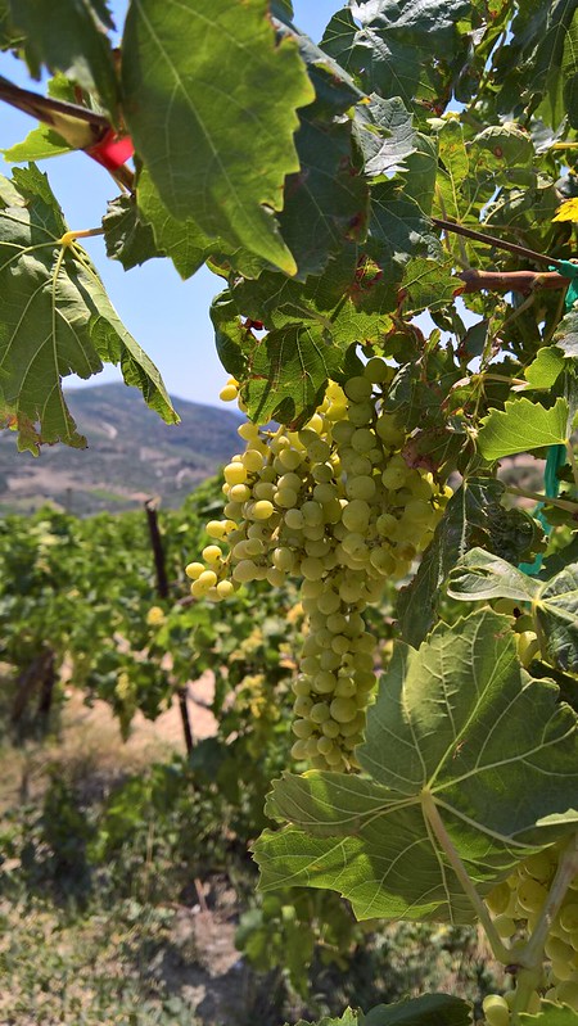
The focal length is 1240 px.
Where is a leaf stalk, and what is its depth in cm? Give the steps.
Position in the image: (463, 876)
Edge pixels: (421, 791), (506, 965)
Size in pixels = sqrt((506 - 421)^2 + (965 - 791)^2) = 194 px
Actual size ≈ 9.4 cm
Depth = focal length * actual size / size in pixels = 1240 * 9.4 / 194 = 60.1 cm
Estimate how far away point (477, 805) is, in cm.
60.9
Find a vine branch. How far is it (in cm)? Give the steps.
Position in the image: (495, 242)
Edge pixels: (432, 220), (561, 265)
Size in pixels = sqrt((561 - 432)^2 + (265 - 220)^2) = 137 px
Actual size ≈ 8.2 cm
Depth = focal length * actual size / size in pixels = 1240 * 8.2 / 137 = 74.2 cm
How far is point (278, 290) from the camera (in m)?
0.685
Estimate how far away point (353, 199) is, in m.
0.593
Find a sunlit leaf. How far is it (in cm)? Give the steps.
Position in the image: (457, 541)
Edge pixels: (400, 624), (504, 487)
Size in pixels = sqrt((504 - 400)^2 + (624 - 487)^2) = 172 px
Actual size ≈ 10.1 cm
Depth = focal length * actual size / size in pixels = 1240 * 10.1 / 172 = 72.8 cm
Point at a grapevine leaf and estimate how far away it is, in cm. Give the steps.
Position in the image: (324, 168)
Edge pixels: (316, 274), (321, 50)
Size in pixels = sqrt((321 - 316)^2 + (274 - 50)^2) = 224 px
Actual size ≈ 10.5 cm
Depth = focal length * actual size / size in pixels = 1240 * 10.5 / 224 = 58.1 cm
